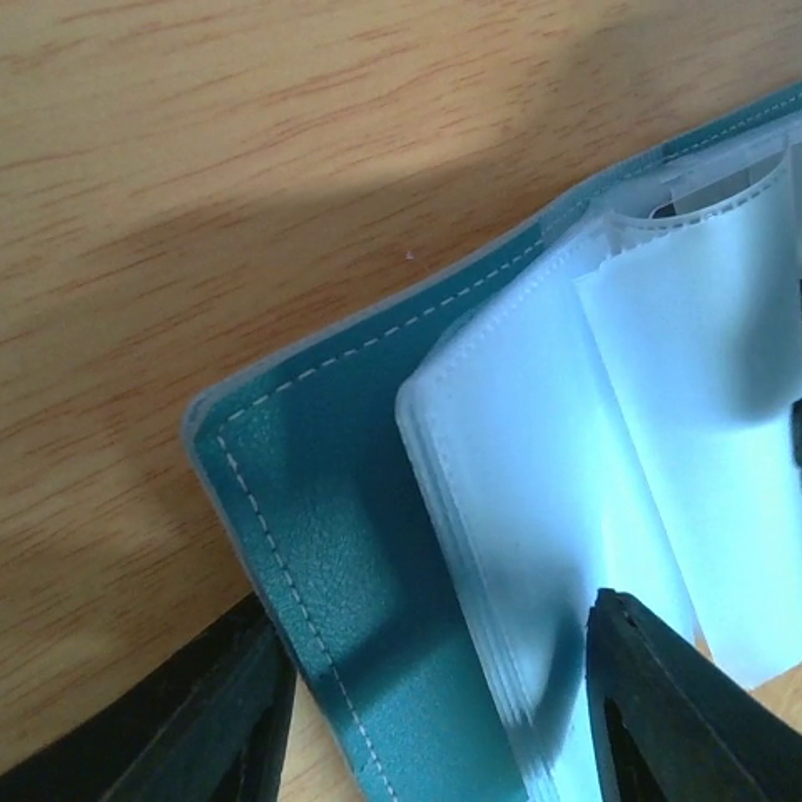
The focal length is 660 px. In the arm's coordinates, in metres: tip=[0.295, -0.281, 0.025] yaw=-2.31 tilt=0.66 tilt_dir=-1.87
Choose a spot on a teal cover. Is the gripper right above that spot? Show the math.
Teal cover: at (316, 518)
Where the gripper would land: (440, 627)
Gap right in the picture ≈ -0.022 m
Gap up in the picture ≈ 0.024 m
Picture right, in the arm's axes = (cos(yaw), sin(yaw)) = (cos(-2.31), sin(-2.31)) = (-0.674, -0.739)
Picture up, in the arm's axes = (-sin(yaw), cos(yaw)) = (0.739, -0.674)
Move = gap right × picture right + gap up × picture up = -0.022 × (-0.674, -0.739) + 0.024 × (0.739, -0.674) = (0.033, 0.000) m
Target = tip + move = (0.295, -0.281) + (0.033, 0.000) = (0.328, -0.281) m
Length of the move = √(0.033² + 0.000²) = 0.033 m
Lined up (within 0.02 m)? 0.033 ≥ 0.02, so no
